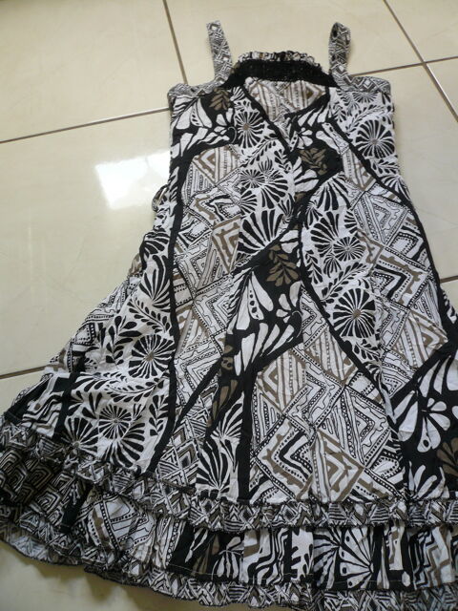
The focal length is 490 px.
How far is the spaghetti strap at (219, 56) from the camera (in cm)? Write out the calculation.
Edge pixels: (214, 21), (222, 82)
Actual size ≈ 12.2 cm
Size in the image = √((222 − 214)² + (82 − 21)²) = 62 px
Depth = focal length × actual size ÷ size in the image = 490 × 12.2 ÷ 62 = 96.4 cm
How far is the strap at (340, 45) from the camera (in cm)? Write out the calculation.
Edge pixels: (339, 23), (339, 73)
Actual size ≈ 9.8 cm
Size in the image = 73 − 23 = 50 px
Depth = focal length × actual size ÷ size in the image = 490 × 9.8 ÷ 50 = 96.0 cm
